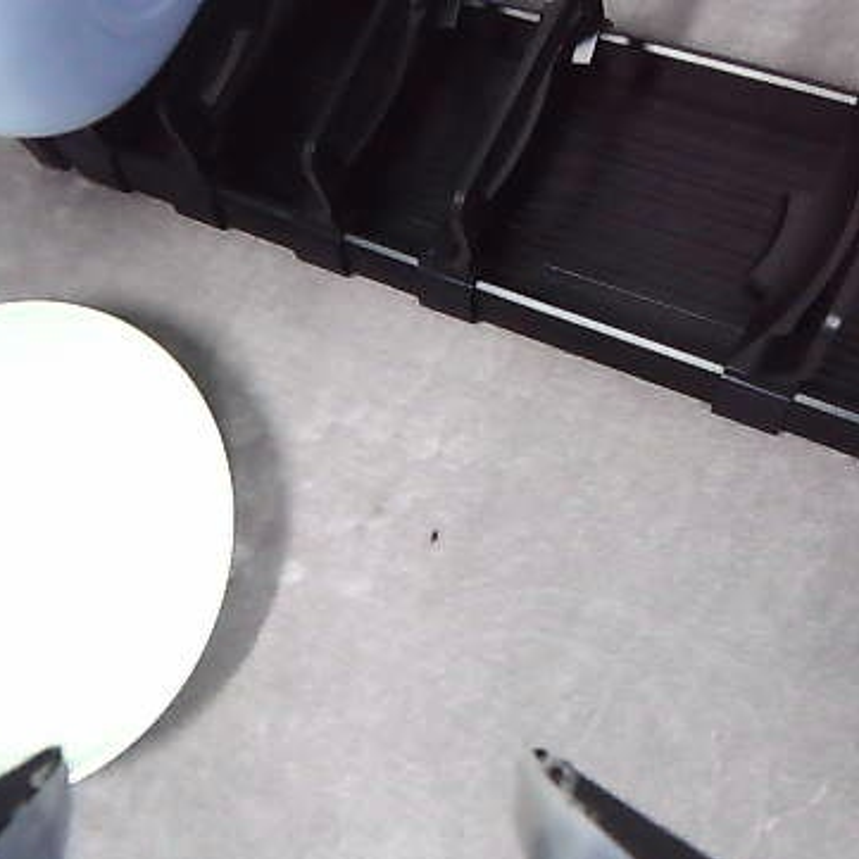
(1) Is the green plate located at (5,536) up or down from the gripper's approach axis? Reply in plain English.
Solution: Shift down.
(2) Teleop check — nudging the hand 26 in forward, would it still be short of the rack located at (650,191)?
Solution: No.
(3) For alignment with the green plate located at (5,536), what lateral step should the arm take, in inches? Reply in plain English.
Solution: 5.0 in left.
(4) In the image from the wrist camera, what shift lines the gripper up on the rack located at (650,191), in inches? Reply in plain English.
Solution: Just 4.8 in right and 2.3 in up.
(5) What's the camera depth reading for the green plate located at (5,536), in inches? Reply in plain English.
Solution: Approximately 17.5 in.
